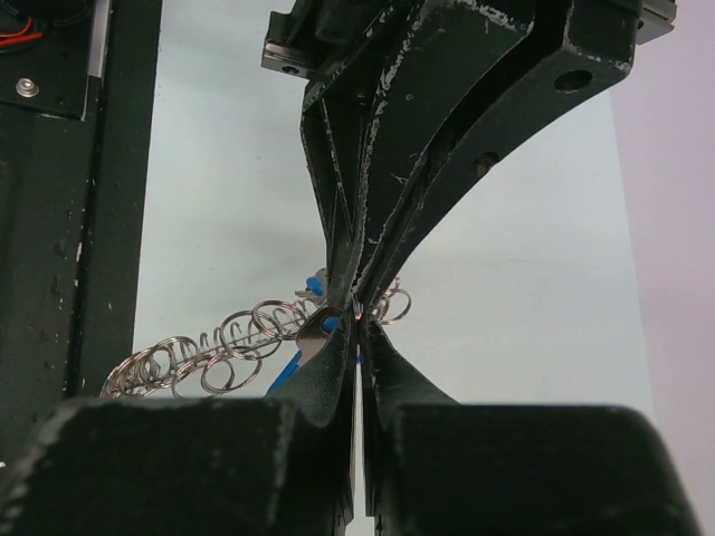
> Which of these is closer to the viewer: point (470,318) or point (266,162)?
(A) point (470,318)
(B) point (266,162)
B
> Give me the range from the camera to point (284,354).
(A) 0.399 metres
(B) 0.680 metres
(C) 0.137 metres
(D) 0.234 metres
A
> What's the camera's distance to point (98,121)?
(A) 0.529 metres
(B) 0.366 metres
B
> Which is the more distant of point (692,304) and point (27,332)?
(A) point (27,332)
(B) point (692,304)
B
> need distance point (148,171) to point (692,304)
(A) 0.260 metres
(B) 0.424 metres
(C) 0.159 metres
(D) 0.694 metres
D
